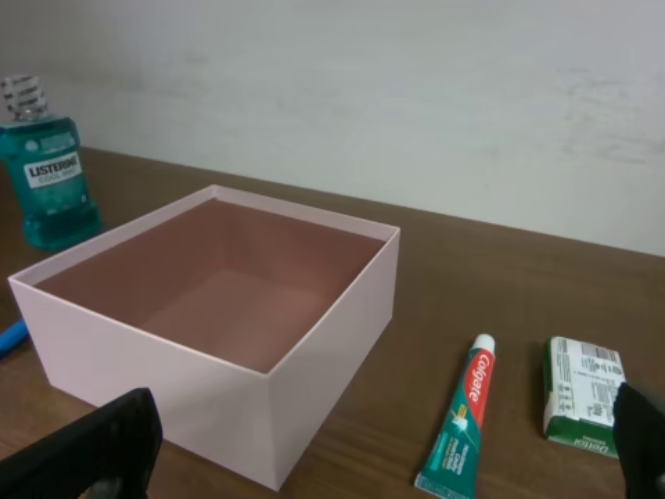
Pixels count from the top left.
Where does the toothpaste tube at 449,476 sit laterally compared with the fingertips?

43 mm to the right

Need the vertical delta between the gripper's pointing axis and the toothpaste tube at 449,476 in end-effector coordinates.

161 mm down

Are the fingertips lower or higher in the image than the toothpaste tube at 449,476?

higher

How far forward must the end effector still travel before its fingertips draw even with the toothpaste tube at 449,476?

113 mm

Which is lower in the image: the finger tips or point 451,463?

point 451,463

